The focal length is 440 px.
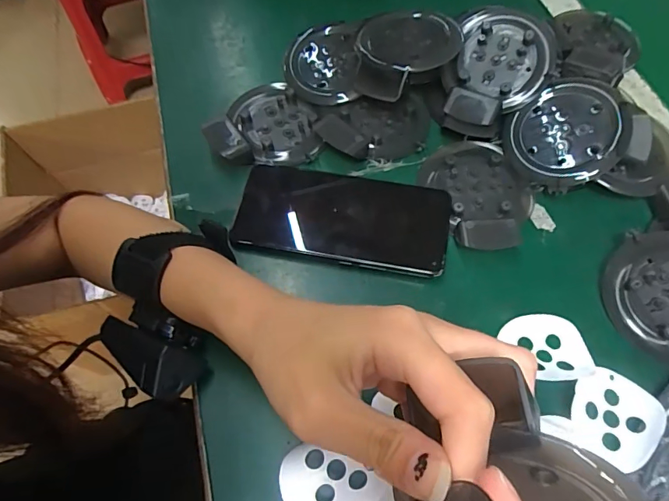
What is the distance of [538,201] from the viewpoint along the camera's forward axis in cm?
33.3

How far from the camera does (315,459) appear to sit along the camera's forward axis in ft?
0.803

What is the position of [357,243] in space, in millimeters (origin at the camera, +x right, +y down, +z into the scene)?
(17, -5, 313)

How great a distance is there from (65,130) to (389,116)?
0.905 meters

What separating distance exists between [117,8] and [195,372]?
176.8cm

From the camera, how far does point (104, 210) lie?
303 mm

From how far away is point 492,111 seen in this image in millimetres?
337

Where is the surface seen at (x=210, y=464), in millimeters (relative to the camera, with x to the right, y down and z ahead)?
(-74, 129, 269)

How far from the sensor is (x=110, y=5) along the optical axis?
1619mm

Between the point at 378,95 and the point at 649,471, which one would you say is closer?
the point at 649,471

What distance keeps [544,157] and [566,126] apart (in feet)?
0.096

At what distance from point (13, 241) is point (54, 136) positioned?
897 mm

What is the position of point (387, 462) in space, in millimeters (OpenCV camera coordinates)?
(18, 70, 142)

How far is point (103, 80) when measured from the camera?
1417 millimetres

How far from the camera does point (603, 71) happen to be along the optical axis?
0.345 m

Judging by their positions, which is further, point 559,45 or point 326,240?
point 559,45

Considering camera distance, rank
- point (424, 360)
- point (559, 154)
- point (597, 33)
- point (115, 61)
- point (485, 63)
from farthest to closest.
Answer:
point (115, 61), point (597, 33), point (485, 63), point (559, 154), point (424, 360)

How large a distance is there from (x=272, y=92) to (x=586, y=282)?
300 mm

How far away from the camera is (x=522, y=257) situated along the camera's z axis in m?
0.315

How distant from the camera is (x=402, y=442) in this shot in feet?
0.464

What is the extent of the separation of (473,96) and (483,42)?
54 millimetres

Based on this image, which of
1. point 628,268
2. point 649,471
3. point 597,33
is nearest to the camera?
point 649,471

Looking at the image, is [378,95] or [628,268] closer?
[628,268]
